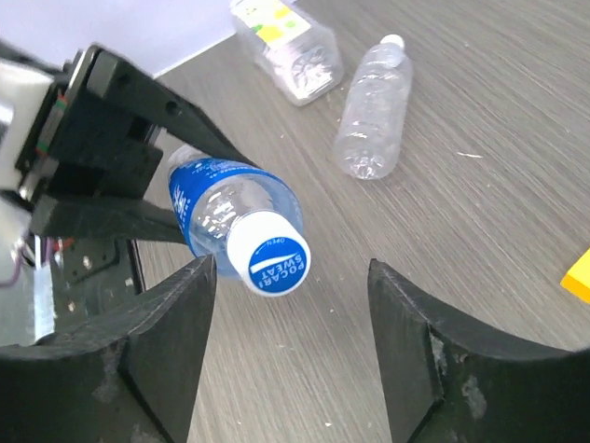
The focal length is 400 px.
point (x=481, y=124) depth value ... 42.9 centimetres
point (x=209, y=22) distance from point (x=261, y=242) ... 67.6 centimetres
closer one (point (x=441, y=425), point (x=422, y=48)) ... point (x=441, y=425)
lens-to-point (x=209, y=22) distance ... 71.0 centimetres
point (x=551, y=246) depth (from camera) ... 34.3 centimetres
